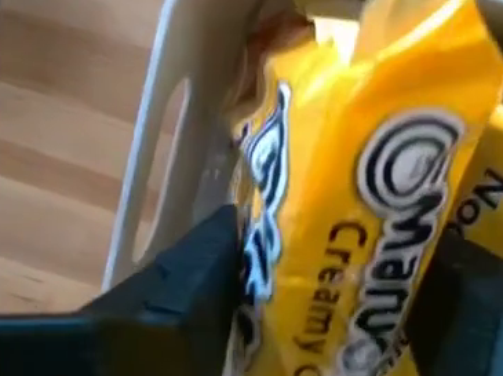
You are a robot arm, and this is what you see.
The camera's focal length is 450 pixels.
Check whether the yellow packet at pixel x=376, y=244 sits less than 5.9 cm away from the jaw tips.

Yes.

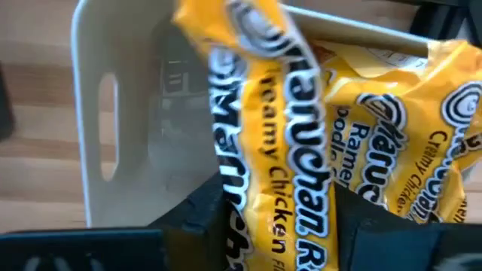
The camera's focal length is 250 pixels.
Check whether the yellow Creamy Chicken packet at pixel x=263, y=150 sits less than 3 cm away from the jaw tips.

No.

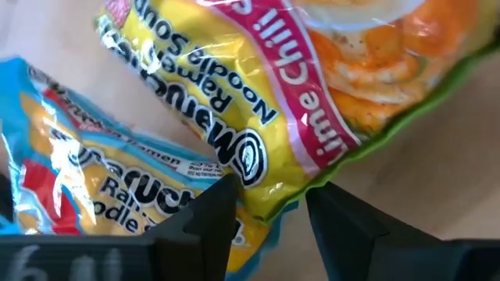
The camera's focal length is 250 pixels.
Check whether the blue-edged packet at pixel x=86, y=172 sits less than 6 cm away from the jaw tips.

No.

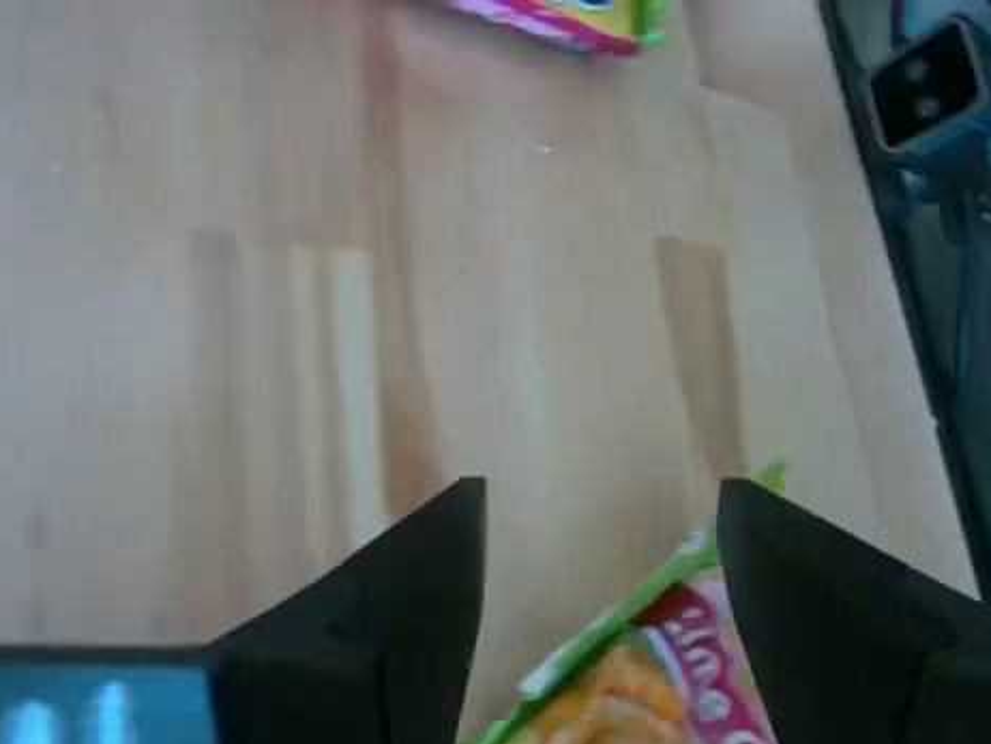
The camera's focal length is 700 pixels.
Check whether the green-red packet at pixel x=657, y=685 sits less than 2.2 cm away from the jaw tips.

No.

